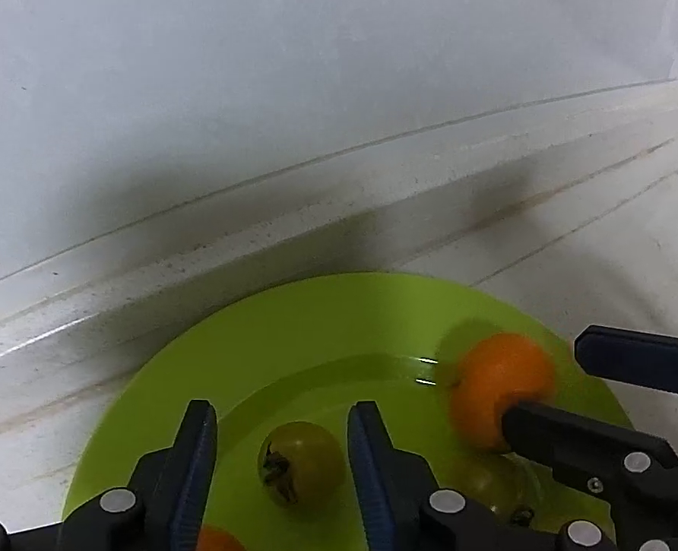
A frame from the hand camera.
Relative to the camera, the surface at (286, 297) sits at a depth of 0.183 m.
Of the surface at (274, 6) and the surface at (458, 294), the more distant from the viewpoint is the surface at (458, 294).
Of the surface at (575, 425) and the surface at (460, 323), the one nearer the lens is the surface at (575, 425).
